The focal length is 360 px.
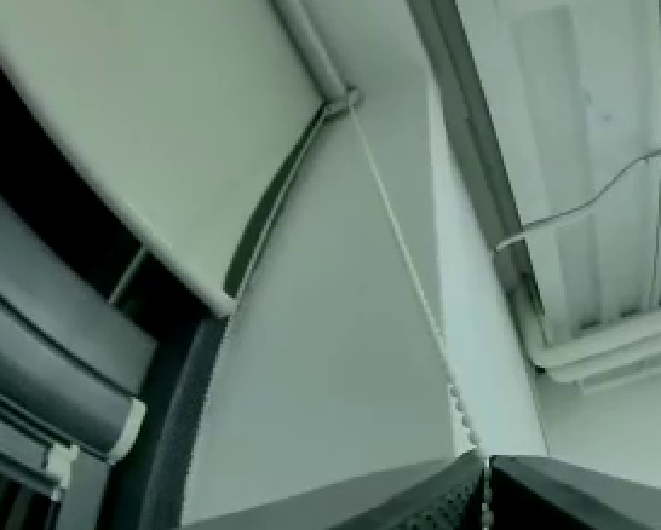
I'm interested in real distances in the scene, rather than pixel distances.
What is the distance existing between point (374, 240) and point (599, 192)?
3.762 ft

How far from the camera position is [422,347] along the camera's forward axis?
244 millimetres

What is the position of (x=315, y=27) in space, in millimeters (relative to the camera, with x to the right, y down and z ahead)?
(-57, -454, 676)

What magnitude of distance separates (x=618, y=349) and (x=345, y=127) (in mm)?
1226

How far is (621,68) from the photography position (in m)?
0.774

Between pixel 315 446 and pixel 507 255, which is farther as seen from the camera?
pixel 507 255

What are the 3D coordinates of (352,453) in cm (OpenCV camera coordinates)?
(0.7, 11.9, 22.3)

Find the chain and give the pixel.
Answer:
(412, 267)

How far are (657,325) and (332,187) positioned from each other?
1267 millimetres

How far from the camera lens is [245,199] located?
460 millimetres

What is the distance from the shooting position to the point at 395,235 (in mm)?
350

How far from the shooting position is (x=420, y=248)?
31.7 cm

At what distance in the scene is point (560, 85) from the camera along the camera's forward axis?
0.874 meters

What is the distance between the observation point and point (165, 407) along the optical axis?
12.35 inches

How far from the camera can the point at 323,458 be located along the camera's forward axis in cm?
23.4

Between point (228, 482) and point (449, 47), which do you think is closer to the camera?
point (228, 482)

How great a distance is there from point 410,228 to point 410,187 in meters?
0.074

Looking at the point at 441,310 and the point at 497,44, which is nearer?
the point at 441,310
